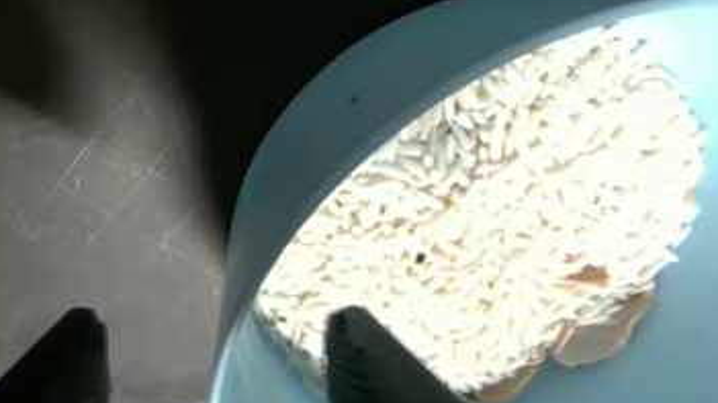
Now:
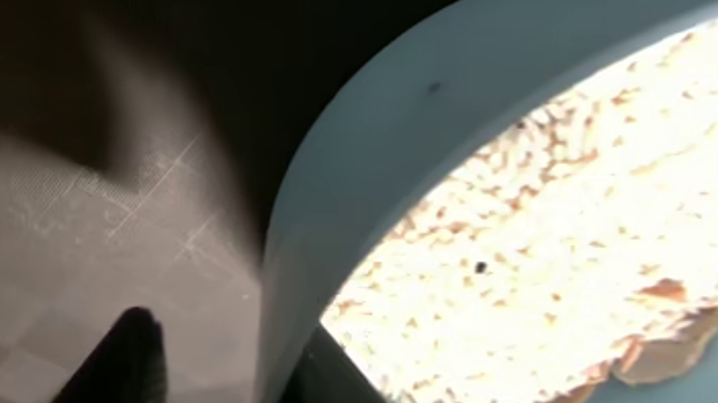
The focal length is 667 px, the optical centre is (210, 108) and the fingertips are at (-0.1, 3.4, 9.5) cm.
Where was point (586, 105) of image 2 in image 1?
[504, 112]
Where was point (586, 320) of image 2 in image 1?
[519, 304]
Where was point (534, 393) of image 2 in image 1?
[481, 375]
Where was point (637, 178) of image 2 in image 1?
[554, 176]
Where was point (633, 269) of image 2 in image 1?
[558, 257]
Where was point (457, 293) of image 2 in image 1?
[401, 282]
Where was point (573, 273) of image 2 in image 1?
[504, 262]
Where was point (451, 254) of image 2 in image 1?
[393, 247]
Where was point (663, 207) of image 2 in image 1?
[581, 201]
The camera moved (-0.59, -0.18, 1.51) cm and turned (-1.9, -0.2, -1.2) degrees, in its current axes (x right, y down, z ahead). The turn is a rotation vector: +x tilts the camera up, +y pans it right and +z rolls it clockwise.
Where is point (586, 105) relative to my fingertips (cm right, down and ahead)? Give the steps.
In image 1: (504, 112)
Lens distortion: small
Corrected for the turn = (504, 112) rotated by (1.9, 0.2, 1.2) degrees = (507, 96)
Parallax in x = 507 - 586 = -79 px
Pixels from centre = 507 - 210 = 297 px
Depth = (focal length * move right - pixels from centre * move ahead) / parallax = (667 * (-0.59) - 297 * 1.51) / (-79) = (-393.53 - 448.47) / (-79) = -842 / (-79) = 10.7 cm
Right of the camera = (x - centre x) * depth / focal length = (586 - 210) * 10.7 / 667 = 6.0 cm
Down from the camera = (y - centre y) * depth / focal length = (105 - 108) * 10.7 / 667 = 0.0 cm
Offset = (right, down, depth) - fingertips = (6.0, 0.0, 10.7) - (-0.1, 3.4, 9.5) = (6.1, -3.4, 1.2) cm
Between the fingers? no
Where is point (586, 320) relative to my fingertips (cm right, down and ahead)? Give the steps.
In image 1: (519, 304)
Lens distortion: small
Corrected for the turn = (519, 304) rotated by (1.9, 0.2, 1.2) degrees = (515, 287)
Parallax in x = 515 - 586 = -71 px
Pixels from centre = 515 - 210 = 305 px
Depth = (focal length * move right - pixels from centre * move ahead) / parallax = (667 * (-0.59) - 305 * 1.51) / (-71) = (-393.53 - 460.55) / (-71) = -854.08 / (-71) = 12.0 cm
Right of the camera = (x - centre x) * depth / focal length = (586 - 210) * 12.0 / 667 = 6.8 cm
Down from the camera = (y - centre y) * depth / focal length = (320 - 108) * 12.0 / 667 = 3.8 cm
Offset = (right, down, depth) - fingertips = (6.8, 3.8, 12.0) - (-0.1, 3.4, 9.5) = (6.9, 0.4, 2.5) cm
Between the fingers? no
